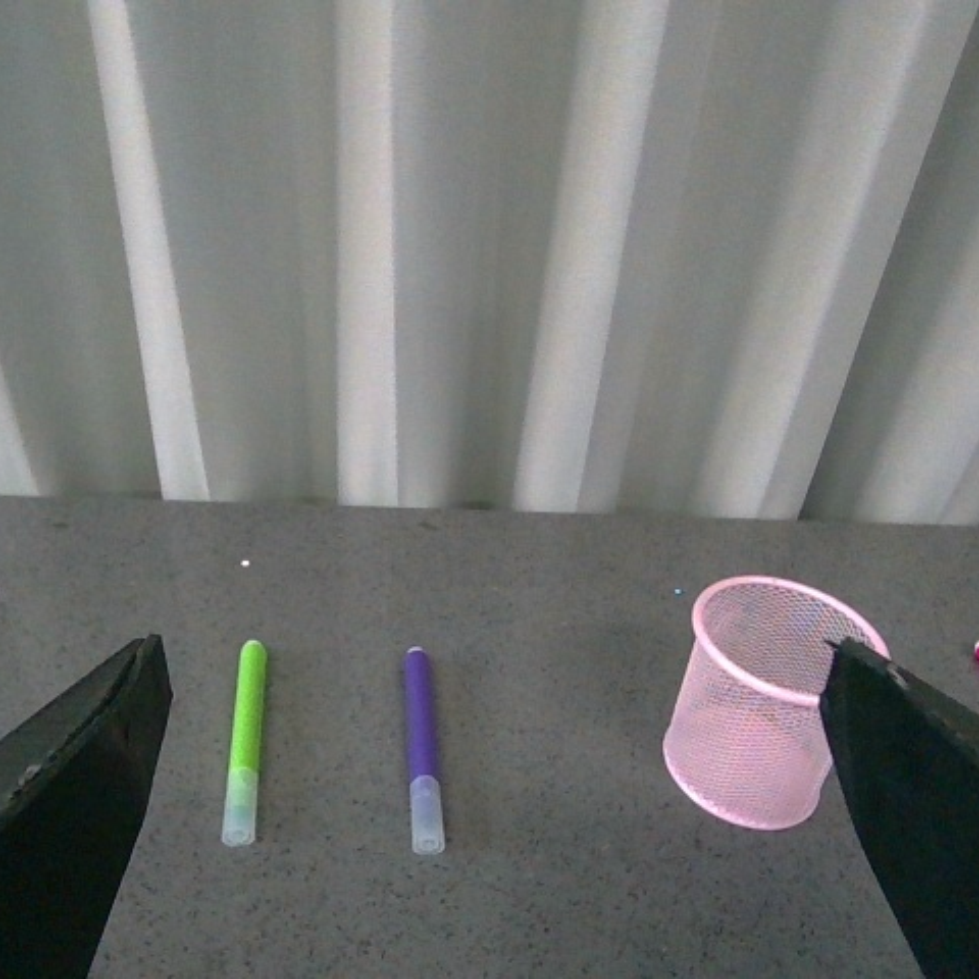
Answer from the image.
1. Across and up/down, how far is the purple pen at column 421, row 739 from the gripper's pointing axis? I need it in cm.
Left by 0.4 cm, then down by 26.2 cm.
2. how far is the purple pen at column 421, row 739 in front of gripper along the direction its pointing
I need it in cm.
About 24.0 cm.
